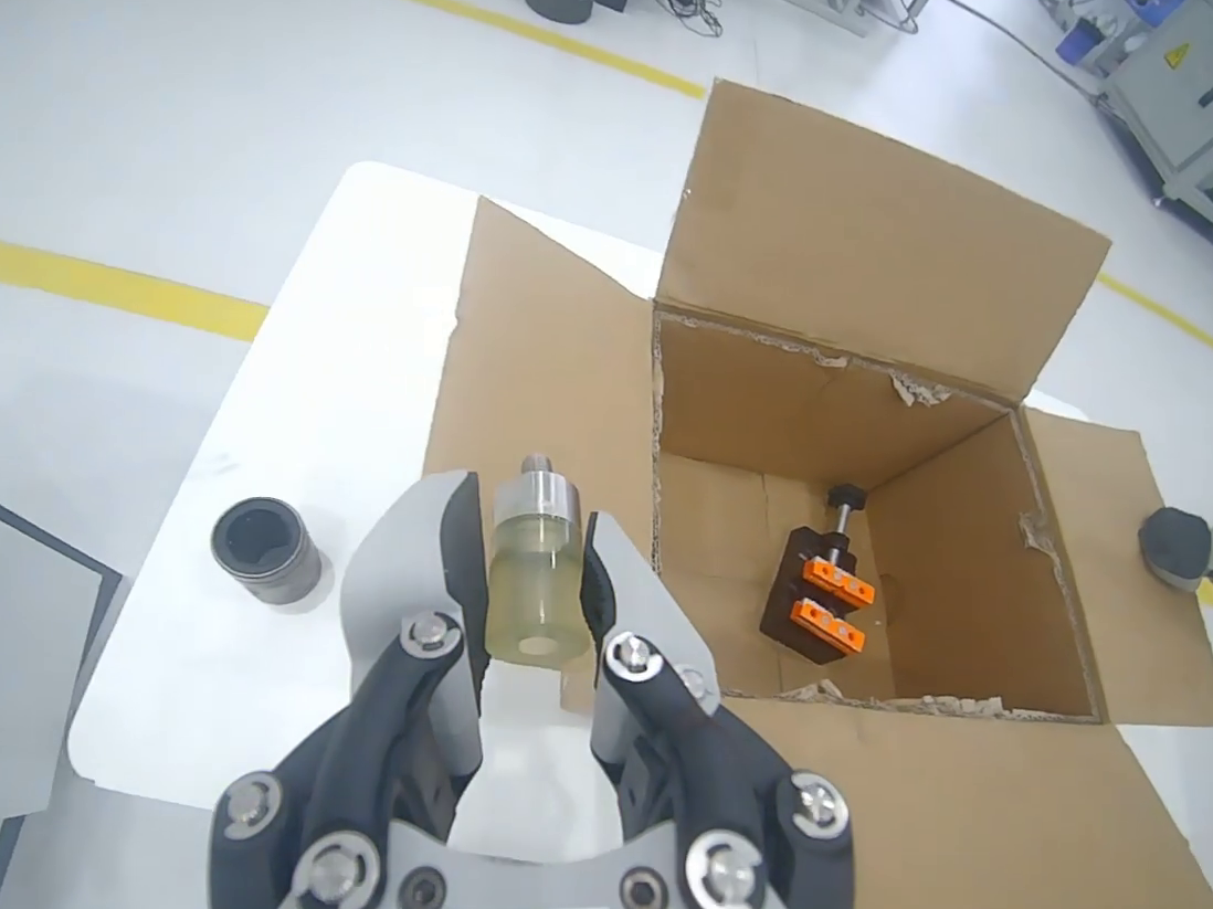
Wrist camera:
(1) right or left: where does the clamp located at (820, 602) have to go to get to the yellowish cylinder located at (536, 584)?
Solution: left
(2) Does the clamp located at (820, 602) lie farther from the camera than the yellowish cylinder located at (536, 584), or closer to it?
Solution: farther
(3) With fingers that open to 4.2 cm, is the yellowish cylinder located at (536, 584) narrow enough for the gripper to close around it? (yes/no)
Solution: yes
